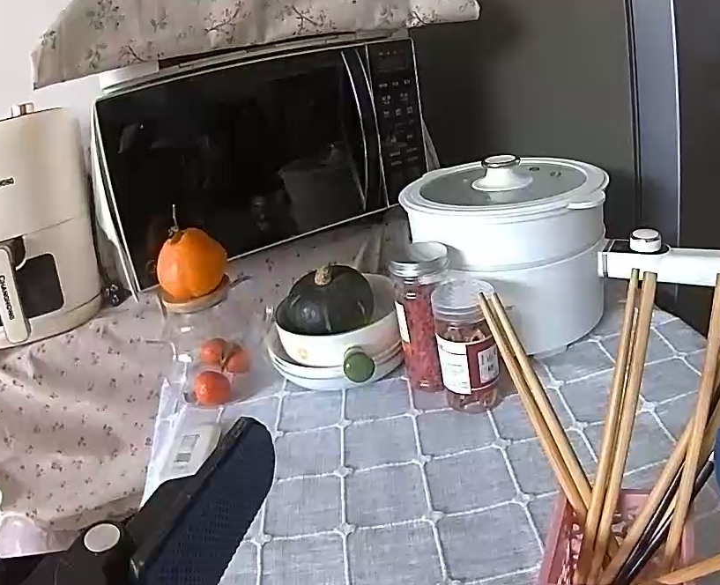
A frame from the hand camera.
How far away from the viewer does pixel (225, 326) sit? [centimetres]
62.3cm
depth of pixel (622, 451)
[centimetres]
24.9cm
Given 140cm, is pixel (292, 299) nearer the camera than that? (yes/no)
Yes
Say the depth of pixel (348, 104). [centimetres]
70.5cm
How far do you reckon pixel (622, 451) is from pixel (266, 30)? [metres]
0.604m
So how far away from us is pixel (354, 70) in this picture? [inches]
27.1in
